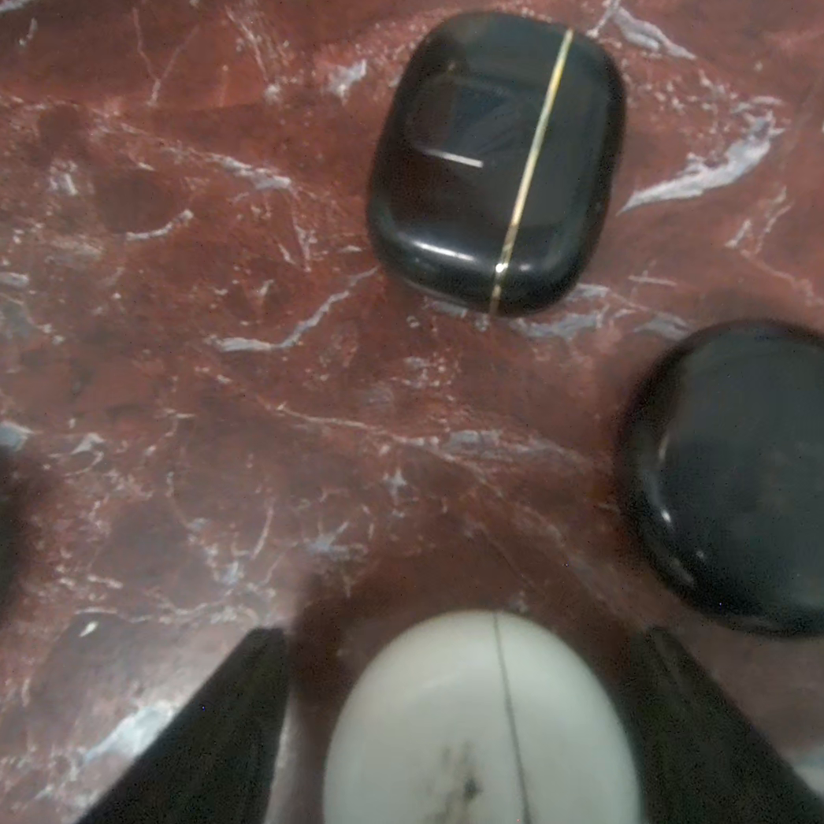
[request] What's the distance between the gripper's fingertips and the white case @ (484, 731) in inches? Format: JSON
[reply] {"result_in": 0.7}
